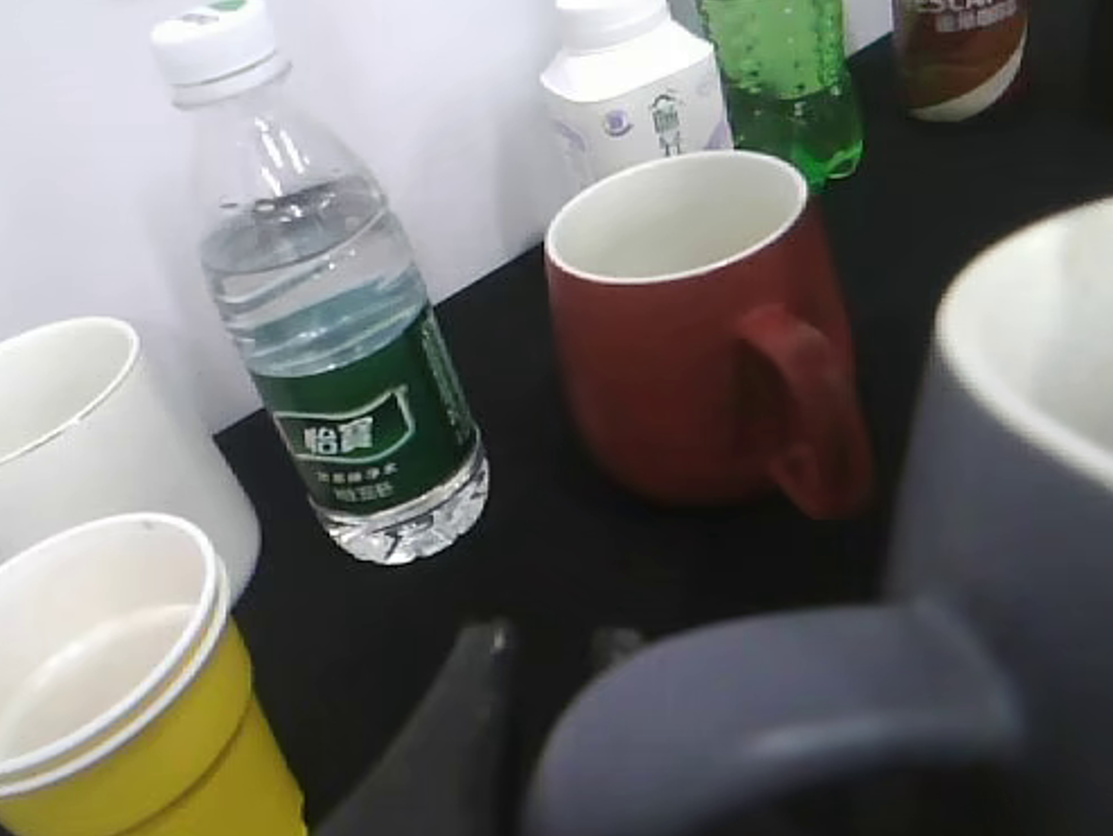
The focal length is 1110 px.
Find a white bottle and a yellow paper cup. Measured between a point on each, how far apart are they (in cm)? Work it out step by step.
White bottle: at (637, 77), depth ~ 38.6 cm
Yellow paper cup: at (109, 778), depth ~ 21.3 cm
Gap in the image plane ~ 22.0 cm
Depth gap = 38.6 - 21.3 = 17.3 cm
Total distance = sqrt(gap in the image plane**2 + depth gap**2) = sqrt(22.0**2 + 17.3**2) = 28.0 cm
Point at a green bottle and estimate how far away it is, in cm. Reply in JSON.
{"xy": [773, 19], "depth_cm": 44.4}
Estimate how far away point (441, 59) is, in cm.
45.0
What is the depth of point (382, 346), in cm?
30.7
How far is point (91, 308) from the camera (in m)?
0.40
